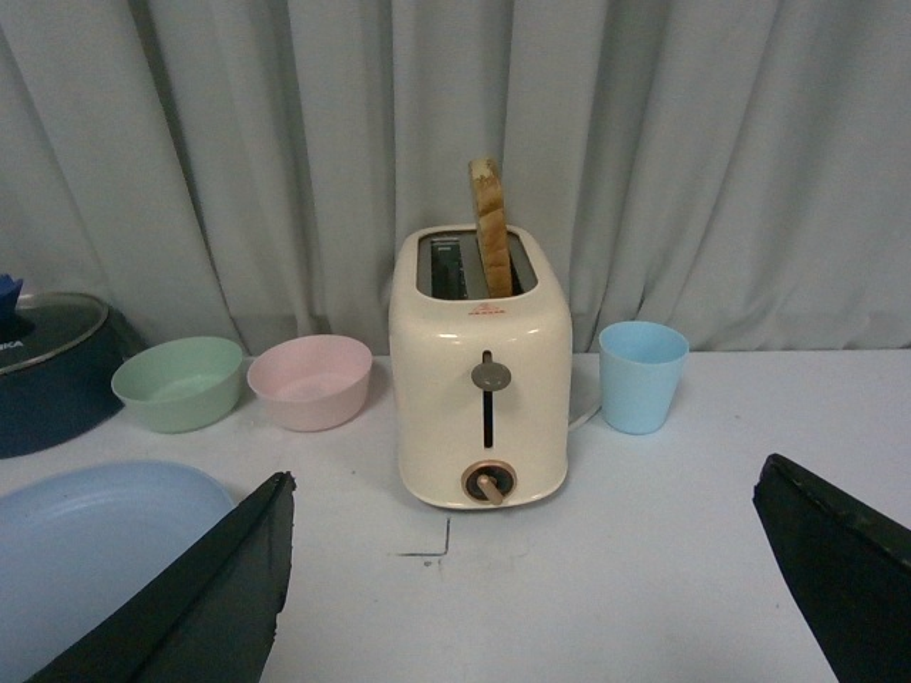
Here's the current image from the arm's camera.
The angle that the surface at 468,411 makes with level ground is 88 deg.
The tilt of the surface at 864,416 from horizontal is 0 deg.
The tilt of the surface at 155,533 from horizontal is 13 deg.
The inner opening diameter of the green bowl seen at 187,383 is 10.7 cm.
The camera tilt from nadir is 61 deg.
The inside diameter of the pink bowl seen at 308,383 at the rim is 10.9 cm.
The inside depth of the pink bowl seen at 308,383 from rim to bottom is 4.2 cm.
